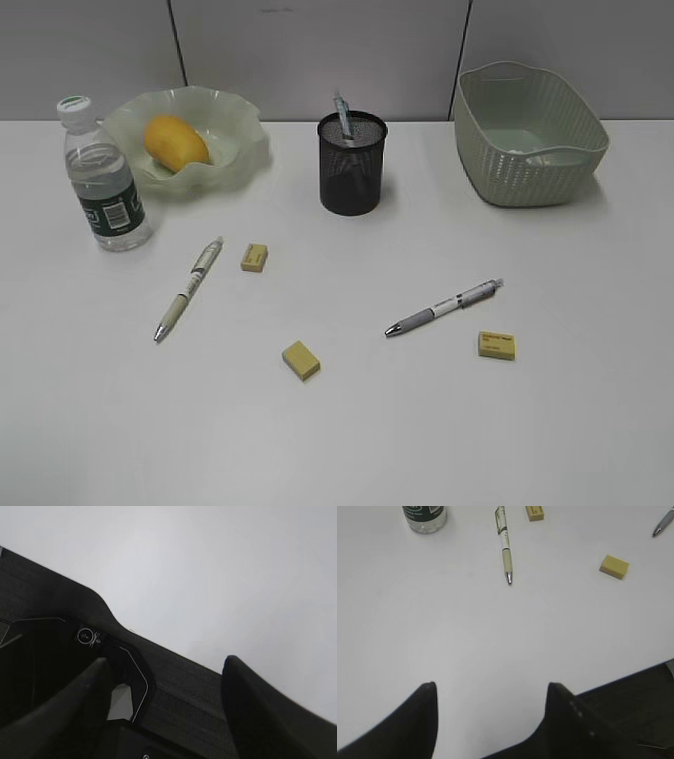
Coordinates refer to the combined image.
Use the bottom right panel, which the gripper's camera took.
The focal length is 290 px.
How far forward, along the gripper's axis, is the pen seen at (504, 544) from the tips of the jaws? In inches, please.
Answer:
Still 12.6 inches.
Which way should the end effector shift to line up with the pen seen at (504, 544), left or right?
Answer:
Going by the photo, right.
